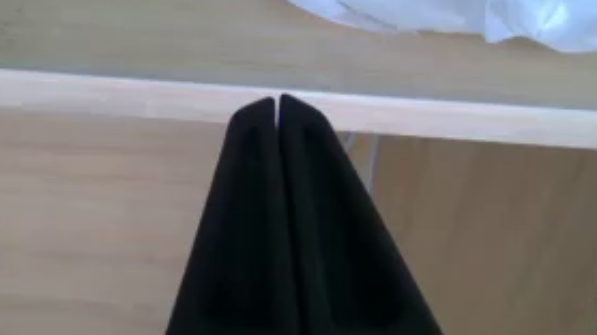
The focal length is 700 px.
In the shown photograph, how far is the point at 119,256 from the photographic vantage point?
99.1 cm

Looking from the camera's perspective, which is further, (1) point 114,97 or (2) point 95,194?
(2) point 95,194

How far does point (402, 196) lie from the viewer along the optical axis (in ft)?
2.468

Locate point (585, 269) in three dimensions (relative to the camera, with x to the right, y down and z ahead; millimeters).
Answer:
(166, 59, 429)

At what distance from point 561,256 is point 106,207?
63.6 cm

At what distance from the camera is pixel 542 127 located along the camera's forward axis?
28.3 centimetres

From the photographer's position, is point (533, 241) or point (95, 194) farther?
point (95, 194)

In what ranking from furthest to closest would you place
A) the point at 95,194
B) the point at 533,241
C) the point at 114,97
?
the point at 95,194
the point at 533,241
the point at 114,97

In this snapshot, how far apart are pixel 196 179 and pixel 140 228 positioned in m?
0.120

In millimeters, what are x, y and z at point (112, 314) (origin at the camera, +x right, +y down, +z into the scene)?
(-289, 228, 1070)

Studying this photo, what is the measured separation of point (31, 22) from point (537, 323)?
0.366m

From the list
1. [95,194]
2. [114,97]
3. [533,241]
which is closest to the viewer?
[114,97]

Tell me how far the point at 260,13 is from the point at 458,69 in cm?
9.2

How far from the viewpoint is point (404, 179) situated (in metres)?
0.749

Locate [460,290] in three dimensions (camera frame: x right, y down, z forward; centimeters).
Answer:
(13.3, 10.3, 60.4)

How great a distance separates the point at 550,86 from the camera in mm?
296

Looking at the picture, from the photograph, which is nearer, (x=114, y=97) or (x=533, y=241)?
(x=114, y=97)

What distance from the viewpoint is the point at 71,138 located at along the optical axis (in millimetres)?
857

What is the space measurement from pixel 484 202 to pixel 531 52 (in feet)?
0.871

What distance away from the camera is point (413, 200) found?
0.725 metres

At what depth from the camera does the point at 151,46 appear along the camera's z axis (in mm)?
286

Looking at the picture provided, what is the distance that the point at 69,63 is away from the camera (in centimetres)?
26.7

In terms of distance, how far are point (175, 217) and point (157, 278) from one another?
125mm
